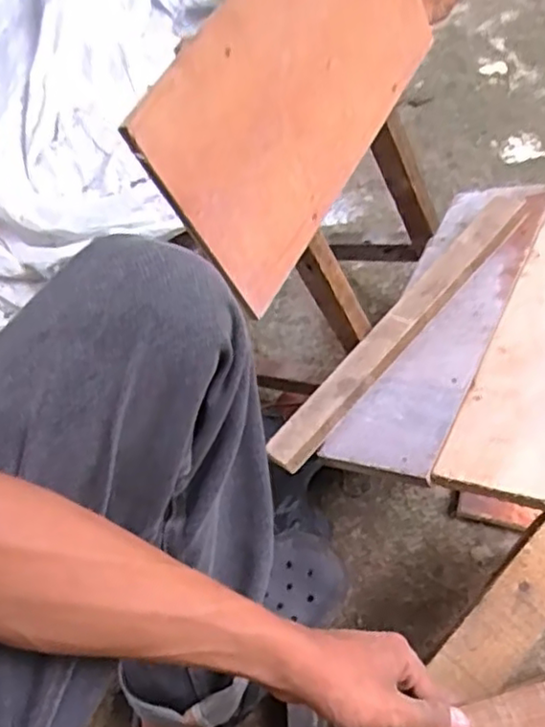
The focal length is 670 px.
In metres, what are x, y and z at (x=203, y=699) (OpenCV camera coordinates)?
(-0.059, 0.284, 0.535)

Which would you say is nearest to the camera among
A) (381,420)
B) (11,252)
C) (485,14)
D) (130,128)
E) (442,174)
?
(130,128)

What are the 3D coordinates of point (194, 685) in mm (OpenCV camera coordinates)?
(-66, 271, 534)

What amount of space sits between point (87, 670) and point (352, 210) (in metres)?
0.75

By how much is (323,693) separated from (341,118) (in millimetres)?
450

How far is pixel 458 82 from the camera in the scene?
1104mm

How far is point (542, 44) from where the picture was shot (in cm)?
116.2

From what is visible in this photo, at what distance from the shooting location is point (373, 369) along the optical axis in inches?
24.76

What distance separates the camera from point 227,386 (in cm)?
39.4

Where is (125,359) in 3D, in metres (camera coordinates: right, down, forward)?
(-0.078, 0.000, 0.354)

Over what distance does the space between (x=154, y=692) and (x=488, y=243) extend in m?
0.52

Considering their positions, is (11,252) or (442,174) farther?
(442,174)

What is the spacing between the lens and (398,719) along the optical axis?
1.300 feet

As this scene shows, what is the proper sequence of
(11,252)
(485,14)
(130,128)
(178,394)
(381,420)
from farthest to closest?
(485,14) → (11,252) → (381,420) → (130,128) → (178,394)

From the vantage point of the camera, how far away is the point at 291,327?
87.2 cm

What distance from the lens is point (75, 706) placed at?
366 mm

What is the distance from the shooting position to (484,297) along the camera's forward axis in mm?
650

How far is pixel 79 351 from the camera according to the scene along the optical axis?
0.35 metres

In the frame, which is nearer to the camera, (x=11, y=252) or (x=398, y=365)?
(x=398, y=365)

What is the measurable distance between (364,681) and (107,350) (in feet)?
0.84

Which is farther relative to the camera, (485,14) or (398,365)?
(485,14)

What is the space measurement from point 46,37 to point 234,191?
698 mm

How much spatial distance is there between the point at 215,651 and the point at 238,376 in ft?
0.52
